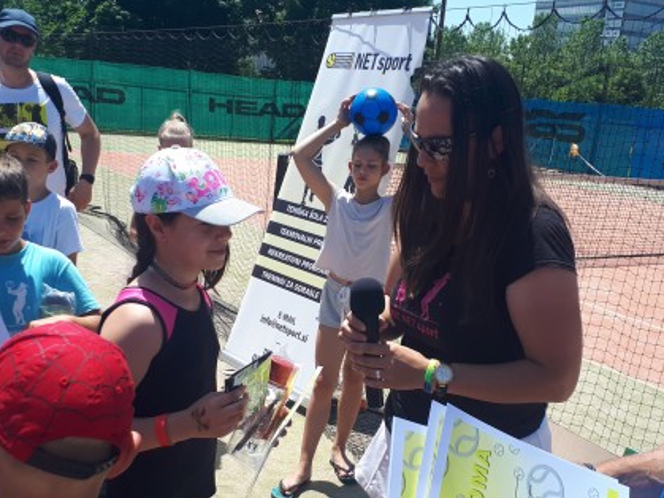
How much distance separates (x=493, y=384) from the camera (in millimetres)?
2064

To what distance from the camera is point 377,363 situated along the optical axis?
7.04ft

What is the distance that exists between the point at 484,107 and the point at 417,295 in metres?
0.61

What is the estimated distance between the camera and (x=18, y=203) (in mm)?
2793

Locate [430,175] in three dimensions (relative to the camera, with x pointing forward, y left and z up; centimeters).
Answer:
(228, -30, 22)

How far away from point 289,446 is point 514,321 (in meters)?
3.03

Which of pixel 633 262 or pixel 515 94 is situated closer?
pixel 515 94

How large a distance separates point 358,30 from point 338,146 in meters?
0.87

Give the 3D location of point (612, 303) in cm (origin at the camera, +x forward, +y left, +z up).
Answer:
(1030, -393, -77)

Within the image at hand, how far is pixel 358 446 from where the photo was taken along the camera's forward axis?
4824 millimetres

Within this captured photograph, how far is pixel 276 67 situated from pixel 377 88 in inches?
1025

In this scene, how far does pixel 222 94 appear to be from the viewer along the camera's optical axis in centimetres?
2884

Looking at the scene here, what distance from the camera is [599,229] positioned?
56.9ft

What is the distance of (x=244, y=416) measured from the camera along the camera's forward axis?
2.18 m

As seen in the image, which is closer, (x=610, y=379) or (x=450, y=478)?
(x=450, y=478)

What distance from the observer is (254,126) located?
97.4 ft

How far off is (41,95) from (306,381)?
2.57 meters

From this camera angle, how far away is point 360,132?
15.0ft

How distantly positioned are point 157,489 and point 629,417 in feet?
16.3

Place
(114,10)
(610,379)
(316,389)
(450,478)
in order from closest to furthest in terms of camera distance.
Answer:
(450,478)
(316,389)
(610,379)
(114,10)

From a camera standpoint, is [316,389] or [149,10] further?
[149,10]

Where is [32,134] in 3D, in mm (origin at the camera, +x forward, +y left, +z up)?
(3682, 1495, 571)

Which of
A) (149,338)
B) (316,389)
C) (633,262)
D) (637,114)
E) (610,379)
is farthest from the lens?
(637,114)
